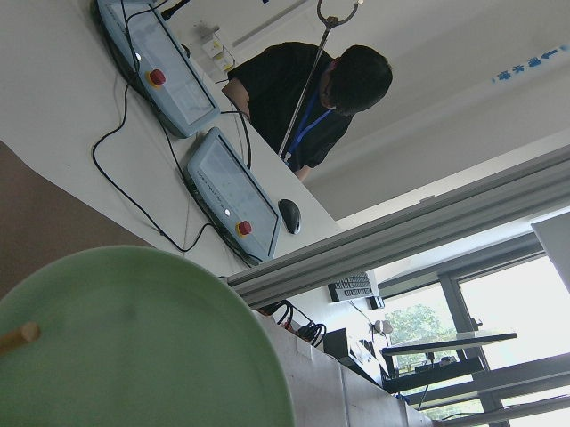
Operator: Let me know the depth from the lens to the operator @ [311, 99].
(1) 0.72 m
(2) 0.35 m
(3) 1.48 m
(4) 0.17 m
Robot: 3
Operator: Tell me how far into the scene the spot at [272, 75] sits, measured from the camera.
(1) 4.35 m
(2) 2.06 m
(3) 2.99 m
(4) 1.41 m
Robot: 4
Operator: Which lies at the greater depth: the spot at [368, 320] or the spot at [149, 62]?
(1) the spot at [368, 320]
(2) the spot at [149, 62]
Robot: 1
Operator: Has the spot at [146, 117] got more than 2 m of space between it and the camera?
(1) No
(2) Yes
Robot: 1
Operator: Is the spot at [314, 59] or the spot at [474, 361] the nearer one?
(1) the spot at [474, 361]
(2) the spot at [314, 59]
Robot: 1
